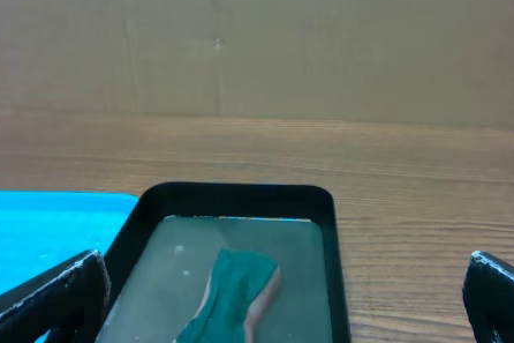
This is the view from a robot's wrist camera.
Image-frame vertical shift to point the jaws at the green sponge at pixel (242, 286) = down
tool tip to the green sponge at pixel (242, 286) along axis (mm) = 134
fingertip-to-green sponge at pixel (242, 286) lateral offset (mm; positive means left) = +31
